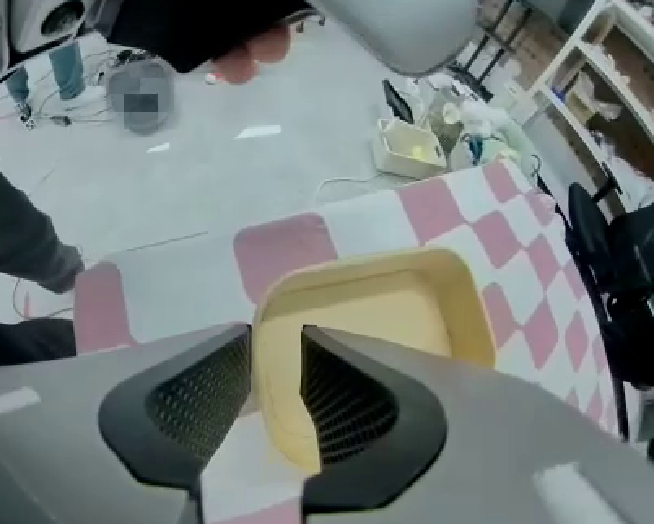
Of the point at (381, 100) and the point at (217, 119), the one sitting further away is the point at (381, 100).
In this image, the depth of the point at (334, 78) is roughly 1201 mm.
Looking at the point at (225, 282) and the point at (74, 240), the one further back is the point at (74, 240).
Between the point at (329, 52) and the point at (64, 158), the nearer to the camera turns out to be the point at (64, 158).
